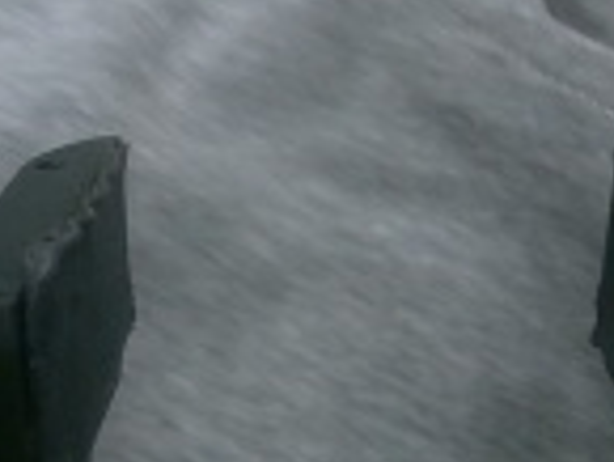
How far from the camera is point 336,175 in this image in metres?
0.121

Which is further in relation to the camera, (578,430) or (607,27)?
(607,27)

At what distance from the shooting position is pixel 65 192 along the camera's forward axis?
0.083 m

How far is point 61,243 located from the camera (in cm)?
7.5

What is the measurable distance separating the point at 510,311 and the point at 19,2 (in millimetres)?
83

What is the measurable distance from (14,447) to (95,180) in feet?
0.089

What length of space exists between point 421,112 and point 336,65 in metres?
0.013

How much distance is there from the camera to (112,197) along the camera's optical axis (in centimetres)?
8.8

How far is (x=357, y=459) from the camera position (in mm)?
112

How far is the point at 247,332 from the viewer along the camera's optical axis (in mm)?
119

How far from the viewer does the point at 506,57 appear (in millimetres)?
114

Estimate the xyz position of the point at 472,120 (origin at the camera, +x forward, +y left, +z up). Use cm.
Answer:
(11.3, -2.0, 1.4)

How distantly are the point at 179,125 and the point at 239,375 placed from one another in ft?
0.124

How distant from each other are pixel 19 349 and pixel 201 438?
0.182 feet

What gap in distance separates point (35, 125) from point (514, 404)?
0.211 ft

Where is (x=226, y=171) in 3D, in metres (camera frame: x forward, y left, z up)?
(0.131, 0.011, 0.009)

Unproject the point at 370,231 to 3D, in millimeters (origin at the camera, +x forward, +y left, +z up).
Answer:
(112, -8, 0)

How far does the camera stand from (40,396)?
0.228 feet

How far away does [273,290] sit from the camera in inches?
4.95
